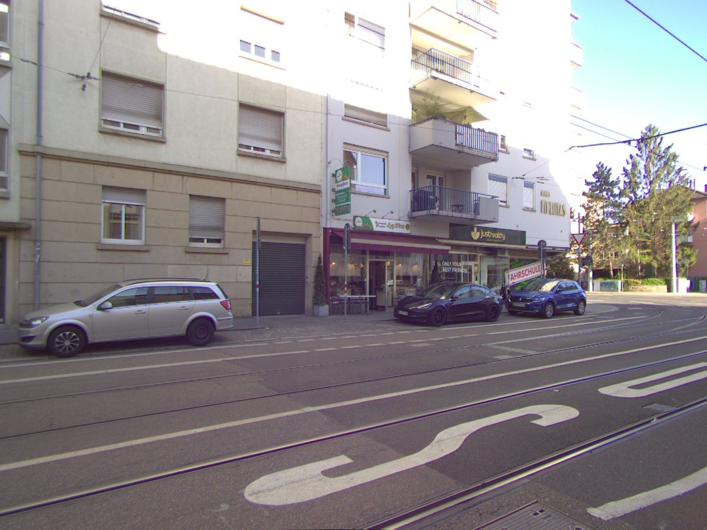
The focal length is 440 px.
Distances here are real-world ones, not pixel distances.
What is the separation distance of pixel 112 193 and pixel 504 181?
18.7m

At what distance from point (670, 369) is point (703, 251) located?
2632 inches

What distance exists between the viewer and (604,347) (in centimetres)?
917

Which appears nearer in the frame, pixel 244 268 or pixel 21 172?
pixel 21 172

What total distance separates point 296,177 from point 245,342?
303 inches

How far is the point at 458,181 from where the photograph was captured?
22.2m

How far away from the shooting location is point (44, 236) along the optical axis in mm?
11538

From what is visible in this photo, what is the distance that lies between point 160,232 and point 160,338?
411 centimetres

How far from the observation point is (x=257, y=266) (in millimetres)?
15520

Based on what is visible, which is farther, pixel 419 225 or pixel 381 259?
pixel 381 259

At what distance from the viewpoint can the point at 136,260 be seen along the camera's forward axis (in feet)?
42.3

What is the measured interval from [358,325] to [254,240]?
13.4 ft

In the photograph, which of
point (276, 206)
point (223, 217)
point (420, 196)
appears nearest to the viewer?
point (223, 217)

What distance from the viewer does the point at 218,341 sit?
1043cm

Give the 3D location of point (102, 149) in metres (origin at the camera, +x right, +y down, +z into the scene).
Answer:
(-7.29, -3.22, 12.40)

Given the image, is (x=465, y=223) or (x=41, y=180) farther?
(x=465, y=223)

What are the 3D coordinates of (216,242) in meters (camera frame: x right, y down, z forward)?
(-4.62, -0.74, 14.56)

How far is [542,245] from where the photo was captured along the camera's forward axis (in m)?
25.4

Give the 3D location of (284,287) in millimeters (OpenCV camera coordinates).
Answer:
(-2585, 798, 16091)

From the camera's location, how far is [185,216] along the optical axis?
1372 cm

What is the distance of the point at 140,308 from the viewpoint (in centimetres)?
937

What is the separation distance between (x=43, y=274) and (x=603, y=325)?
16091 mm

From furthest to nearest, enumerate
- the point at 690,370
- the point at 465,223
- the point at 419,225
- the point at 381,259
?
the point at 381,259
the point at 465,223
the point at 419,225
the point at 690,370
